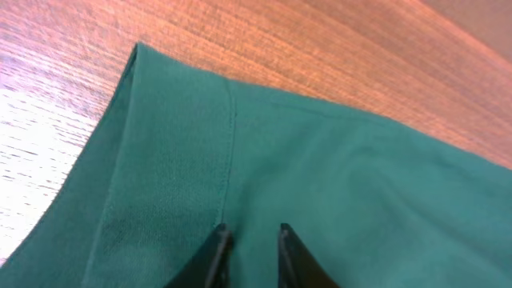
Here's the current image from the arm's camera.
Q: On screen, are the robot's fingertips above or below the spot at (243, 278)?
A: Above.
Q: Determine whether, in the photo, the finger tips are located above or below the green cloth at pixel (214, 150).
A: Below.
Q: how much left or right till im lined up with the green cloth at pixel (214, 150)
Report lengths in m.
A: 0.020 metres left.
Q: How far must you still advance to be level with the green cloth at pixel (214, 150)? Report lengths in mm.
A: About 42 millimetres.
